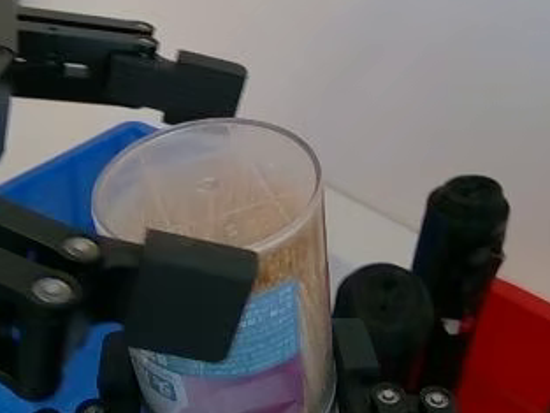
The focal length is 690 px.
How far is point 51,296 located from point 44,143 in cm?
57.6

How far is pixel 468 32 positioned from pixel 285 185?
1.264ft

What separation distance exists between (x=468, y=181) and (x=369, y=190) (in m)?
0.246

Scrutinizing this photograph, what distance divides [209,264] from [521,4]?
40.4 cm

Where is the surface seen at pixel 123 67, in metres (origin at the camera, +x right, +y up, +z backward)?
(-0.038, 0.035, -0.171)

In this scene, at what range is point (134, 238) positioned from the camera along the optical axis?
125mm

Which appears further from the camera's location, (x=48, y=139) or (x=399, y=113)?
(x=48, y=139)

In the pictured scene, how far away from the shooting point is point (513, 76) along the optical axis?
0.469 meters

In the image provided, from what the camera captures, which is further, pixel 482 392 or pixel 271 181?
pixel 482 392

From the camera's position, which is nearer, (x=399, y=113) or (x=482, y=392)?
(x=482, y=392)

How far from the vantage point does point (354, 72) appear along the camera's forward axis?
0.548 m

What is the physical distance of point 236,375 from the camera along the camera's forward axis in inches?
5.31

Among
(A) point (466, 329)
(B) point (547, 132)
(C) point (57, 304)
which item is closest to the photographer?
(C) point (57, 304)

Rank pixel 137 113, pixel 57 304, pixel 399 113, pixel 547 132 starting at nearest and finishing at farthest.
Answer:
pixel 57 304 < pixel 547 132 < pixel 399 113 < pixel 137 113

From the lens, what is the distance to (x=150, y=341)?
11.0 centimetres

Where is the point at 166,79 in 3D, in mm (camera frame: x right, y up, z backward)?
(-28, 33, -176)

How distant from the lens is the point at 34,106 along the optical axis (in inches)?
26.88

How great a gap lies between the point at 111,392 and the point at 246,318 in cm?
4.2

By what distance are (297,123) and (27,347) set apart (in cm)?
52.1

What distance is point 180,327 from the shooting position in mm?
108

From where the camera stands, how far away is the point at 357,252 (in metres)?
0.551

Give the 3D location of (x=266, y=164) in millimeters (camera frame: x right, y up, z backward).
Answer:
(-2, 8, -135)

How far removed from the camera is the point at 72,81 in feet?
0.560
